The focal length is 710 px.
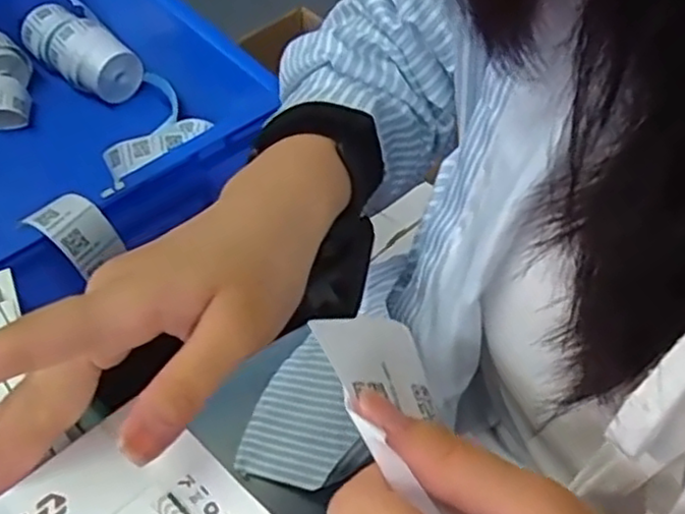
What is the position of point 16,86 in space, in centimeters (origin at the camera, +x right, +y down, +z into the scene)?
(-35.8, -18.8, 77.0)

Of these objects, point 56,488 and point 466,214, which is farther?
point 466,214

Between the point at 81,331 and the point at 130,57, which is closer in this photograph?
the point at 81,331

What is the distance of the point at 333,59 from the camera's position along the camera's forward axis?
0.328 m

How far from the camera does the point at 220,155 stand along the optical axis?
0.589 m

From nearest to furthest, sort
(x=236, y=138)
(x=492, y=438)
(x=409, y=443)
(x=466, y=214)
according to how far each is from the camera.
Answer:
(x=409, y=443)
(x=466, y=214)
(x=492, y=438)
(x=236, y=138)

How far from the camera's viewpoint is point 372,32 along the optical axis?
1.164ft

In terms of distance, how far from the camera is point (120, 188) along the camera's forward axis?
0.538 meters

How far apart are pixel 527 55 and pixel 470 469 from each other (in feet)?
0.377

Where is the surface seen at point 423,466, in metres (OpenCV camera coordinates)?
(0.019, 0.050, 0.168)

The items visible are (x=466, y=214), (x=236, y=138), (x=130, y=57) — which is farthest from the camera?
(x=130, y=57)

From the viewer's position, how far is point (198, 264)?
0.745 feet

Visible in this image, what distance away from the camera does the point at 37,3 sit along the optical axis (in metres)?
0.808

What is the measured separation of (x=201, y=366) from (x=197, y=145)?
381 millimetres

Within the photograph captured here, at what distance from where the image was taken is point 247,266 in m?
0.232

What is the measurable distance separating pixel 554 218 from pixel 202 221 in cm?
12.2

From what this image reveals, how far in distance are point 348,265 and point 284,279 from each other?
0.075 meters

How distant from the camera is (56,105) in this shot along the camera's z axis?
2.631 feet

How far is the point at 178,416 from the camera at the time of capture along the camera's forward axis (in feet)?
0.683

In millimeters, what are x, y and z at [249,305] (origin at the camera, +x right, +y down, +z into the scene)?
(-30, 16, 227)

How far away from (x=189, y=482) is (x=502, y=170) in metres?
0.143

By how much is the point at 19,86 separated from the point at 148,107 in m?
0.138
